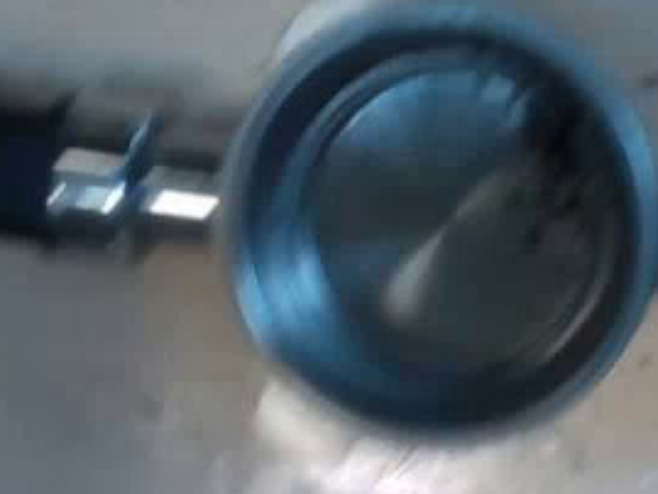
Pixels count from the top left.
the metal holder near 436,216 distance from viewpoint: 0.234 meters
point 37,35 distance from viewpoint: 0.249 meters
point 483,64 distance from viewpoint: 0.222 meters
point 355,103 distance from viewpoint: 0.231 meters
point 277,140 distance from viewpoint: 0.217 meters
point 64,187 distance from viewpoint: 0.229 meters
